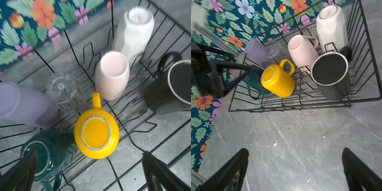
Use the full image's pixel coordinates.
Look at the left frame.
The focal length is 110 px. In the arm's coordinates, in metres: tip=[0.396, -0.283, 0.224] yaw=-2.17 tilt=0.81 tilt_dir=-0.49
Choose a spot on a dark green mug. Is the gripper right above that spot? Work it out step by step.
Dark green mug: at (57, 143)
Where the gripper would land: (94, 149)
Gap right in the image: about -0.064 m
Gap up in the image: about 0.007 m
Image right, in the arm's axes = (cos(yaw), sin(yaw)) = (cos(-2.17), sin(-2.17)) = (-0.564, -0.826)
Image up, in the arm's axes = (-sin(yaw), cos(yaw)) = (0.826, -0.564)
Move = gap right * image right + gap up * image up = -0.064 * (-0.564, -0.826) + 0.007 * (0.826, -0.564) = (0.042, 0.049) m
Goal = tip + move = (0.396, -0.283) + (0.042, 0.049) = (0.438, -0.234) m
Distance to move = sqrt(0.042^2 + 0.049^2) = 0.065 m
Lined up (within 0.02 m)? 0.065 >= 0.02, so no
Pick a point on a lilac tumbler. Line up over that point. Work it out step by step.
Lilac tumbler: at (20, 104)
Where the gripper would land: (94, 149)
Gap right in the image: about -0.122 m
Gap up in the image: about 0.065 m
Image right, in the arm's axes = (cos(yaw), sin(yaw)) = (cos(-2.17), sin(-2.17)) = (-0.564, -0.826)
Image up, in the arm's axes = (-sin(yaw), cos(yaw)) = (0.826, -0.564)
Move = gap right * image right + gap up * image up = -0.122 * (-0.564, -0.826) + 0.065 * (0.826, -0.564) = (0.122, 0.064) m
Goal = tip + move = (0.396, -0.283) + (0.122, 0.064) = (0.518, -0.219) m
Distance to move = sqrt(0.122^2 + 0.064^2) = 0.138 m
Lined up already (within 0.02 m)? 0.138 >= 0.02, so no
